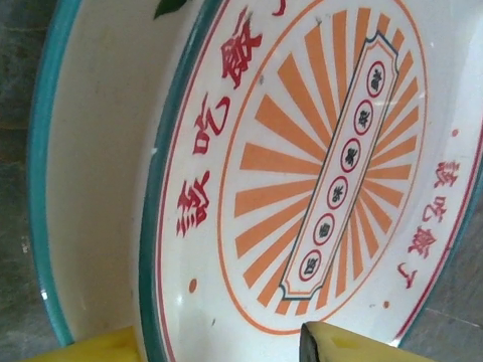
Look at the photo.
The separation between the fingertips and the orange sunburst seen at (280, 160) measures 4.8 cm.
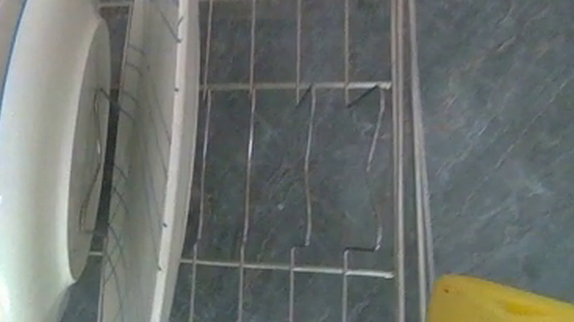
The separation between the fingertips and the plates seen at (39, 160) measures 15.1 cm.
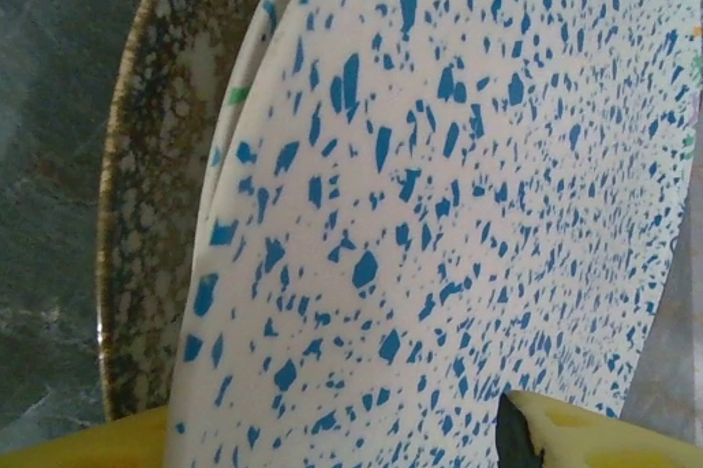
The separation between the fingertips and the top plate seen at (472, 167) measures 6.4 cm.
